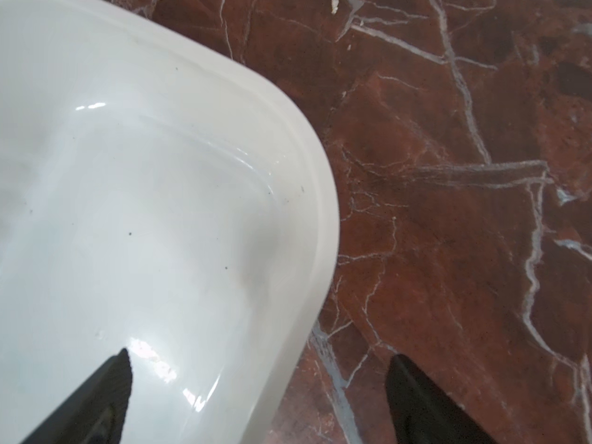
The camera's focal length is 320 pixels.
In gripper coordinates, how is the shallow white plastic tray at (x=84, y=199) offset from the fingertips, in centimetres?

Left 9.2 cm / up 0.8 cm / forward 8.8 cm.

